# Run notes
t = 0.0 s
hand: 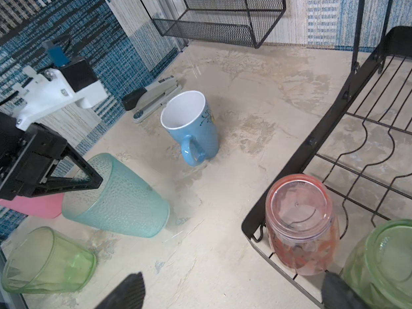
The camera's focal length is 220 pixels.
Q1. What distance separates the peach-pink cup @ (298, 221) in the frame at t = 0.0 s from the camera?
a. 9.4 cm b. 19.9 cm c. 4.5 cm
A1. b. 19.9 cm

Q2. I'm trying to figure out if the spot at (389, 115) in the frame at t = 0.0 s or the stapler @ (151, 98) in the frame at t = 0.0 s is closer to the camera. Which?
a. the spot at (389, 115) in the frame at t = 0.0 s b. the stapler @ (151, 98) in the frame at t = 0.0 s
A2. a. the spot at (389, 115) in the frame at t = 0.0 s

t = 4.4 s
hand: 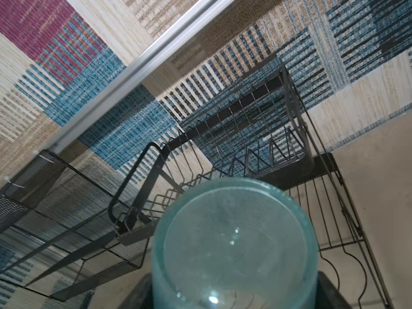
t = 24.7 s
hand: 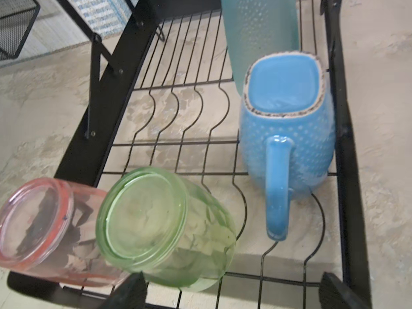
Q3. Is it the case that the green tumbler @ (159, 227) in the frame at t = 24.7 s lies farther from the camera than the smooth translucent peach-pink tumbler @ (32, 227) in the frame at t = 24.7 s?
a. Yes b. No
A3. b. No

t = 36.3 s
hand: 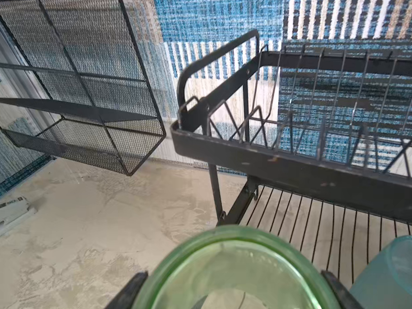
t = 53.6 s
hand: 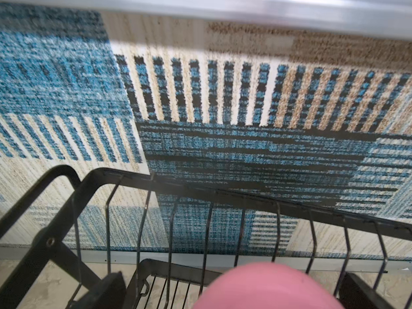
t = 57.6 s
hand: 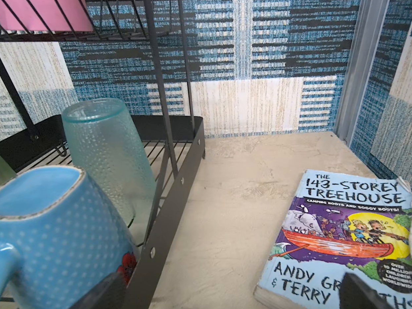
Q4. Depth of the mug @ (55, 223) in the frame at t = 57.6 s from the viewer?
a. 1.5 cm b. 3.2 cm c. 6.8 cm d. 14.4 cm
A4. d. 14.4 cm

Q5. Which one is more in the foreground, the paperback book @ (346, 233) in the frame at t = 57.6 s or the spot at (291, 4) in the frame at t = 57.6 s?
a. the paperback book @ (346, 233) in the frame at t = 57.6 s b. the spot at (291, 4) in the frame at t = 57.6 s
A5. a. the paperback book @ (346, 233) in the frame at t = 57.6 s

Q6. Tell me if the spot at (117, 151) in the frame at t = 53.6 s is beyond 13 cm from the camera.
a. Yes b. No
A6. a. Yes

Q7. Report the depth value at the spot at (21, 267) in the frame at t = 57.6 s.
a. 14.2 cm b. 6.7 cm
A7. a. 14.2 cm

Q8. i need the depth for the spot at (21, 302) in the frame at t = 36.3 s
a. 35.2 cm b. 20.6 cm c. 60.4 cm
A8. a. 35.2 cm

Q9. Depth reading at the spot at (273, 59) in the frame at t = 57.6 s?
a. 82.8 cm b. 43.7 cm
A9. b. 43.7 cm

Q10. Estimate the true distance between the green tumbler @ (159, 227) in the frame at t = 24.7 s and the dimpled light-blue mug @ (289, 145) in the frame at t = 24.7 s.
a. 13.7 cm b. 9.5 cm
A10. b. 9.5 cm

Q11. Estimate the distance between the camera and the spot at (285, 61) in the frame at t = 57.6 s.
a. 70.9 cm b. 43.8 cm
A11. b. 43.8 cm

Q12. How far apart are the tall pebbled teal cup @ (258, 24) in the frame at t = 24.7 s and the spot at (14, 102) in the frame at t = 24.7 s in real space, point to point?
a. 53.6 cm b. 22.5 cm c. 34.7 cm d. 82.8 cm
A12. a. 53.6 cm

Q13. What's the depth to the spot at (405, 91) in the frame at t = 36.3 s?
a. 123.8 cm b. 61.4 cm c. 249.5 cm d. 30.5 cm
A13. d. 30.5 cm

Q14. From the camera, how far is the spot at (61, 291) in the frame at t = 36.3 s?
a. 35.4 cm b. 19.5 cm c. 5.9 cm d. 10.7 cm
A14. a. 35.4 cm

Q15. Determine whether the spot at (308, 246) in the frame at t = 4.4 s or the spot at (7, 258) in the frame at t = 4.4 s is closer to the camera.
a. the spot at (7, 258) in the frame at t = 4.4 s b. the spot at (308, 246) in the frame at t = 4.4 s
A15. b. the spot at (308, 246) in the frame at t = 4.4 s

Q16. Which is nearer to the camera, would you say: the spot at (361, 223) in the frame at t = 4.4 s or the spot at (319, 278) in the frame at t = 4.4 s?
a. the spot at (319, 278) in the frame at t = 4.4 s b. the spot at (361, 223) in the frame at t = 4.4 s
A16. a. the spot at (319, 278) in the frame at t = 4.4 s

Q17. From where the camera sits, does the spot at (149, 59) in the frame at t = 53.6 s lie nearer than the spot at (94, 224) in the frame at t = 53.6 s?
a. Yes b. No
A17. a. Yes

